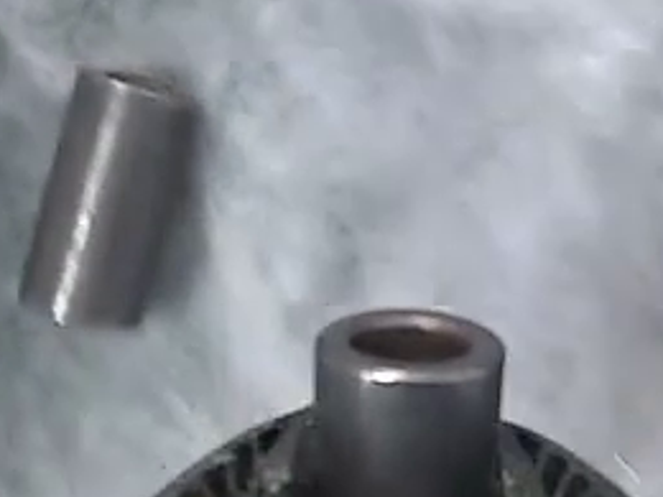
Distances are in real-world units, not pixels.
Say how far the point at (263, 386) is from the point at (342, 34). ~2.2 inches
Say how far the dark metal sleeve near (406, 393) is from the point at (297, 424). ~0.8 inches
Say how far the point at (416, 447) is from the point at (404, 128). ~2.8 inches
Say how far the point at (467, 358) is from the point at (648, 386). ~2.9 inches
